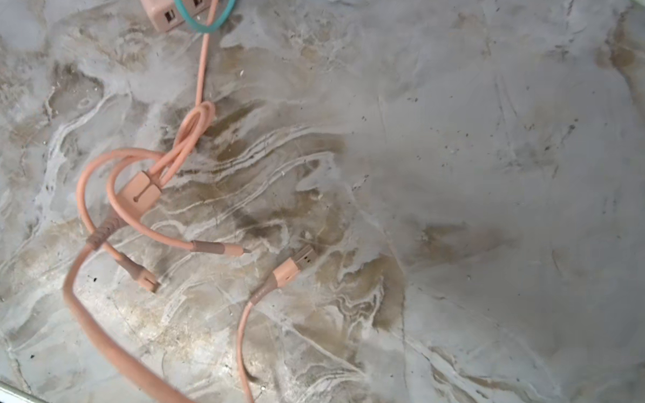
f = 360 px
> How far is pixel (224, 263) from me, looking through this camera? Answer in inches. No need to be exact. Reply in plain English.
Pixel (224, 263) appears at a camera distance of 9 in.
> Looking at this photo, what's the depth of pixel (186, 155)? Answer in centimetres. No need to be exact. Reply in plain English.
The camera is separated from pixel (186, 155) by 21 cm.
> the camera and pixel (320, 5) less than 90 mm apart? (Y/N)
N.
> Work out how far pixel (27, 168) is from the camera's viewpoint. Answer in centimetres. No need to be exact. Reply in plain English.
Pixel (27, 168) sits 20 cm from the camera.
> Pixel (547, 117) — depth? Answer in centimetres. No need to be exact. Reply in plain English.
Seen from the camera, pixel (547, 117) lies at a depth of 26 cm.
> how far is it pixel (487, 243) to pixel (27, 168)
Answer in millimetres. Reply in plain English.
Pixel (487, 243) and pixel (27, 168) sit about 289 mm from each other.
